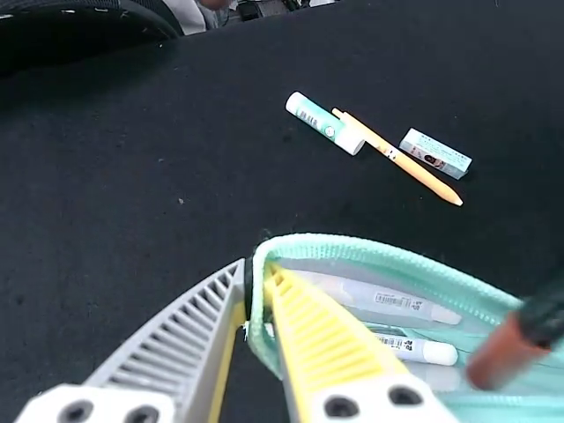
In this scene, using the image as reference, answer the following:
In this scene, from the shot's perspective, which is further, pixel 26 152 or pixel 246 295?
pixel 26 152

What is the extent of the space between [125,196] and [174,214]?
3.9cm

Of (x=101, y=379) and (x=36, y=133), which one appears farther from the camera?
(x=36, y=133)

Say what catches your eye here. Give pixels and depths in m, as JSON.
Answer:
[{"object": "small eraser", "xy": [434, 152], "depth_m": 0.297}, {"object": "mint-white glue stick", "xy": [325, 123], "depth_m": 0.301}, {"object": "orange pen", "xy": [398, 160], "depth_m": 0.299}]

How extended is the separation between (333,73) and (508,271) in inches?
7.64

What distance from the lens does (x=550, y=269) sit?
28.1 centimetres

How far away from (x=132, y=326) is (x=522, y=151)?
0.309m

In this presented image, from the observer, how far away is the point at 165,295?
0.278 meters

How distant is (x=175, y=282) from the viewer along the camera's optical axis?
0.280m

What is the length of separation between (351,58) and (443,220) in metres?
0.146

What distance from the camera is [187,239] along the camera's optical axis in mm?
287

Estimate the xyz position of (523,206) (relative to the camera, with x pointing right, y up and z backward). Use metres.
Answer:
(0.182, 0.000, -0.292)

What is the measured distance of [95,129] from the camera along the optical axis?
1.013ft

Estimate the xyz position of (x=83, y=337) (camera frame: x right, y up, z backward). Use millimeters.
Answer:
(-128, -88, -272)

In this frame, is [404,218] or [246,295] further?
[404,218]

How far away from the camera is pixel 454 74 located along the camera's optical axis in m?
0.318

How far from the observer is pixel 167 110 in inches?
12.28

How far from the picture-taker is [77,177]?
299 millimetres
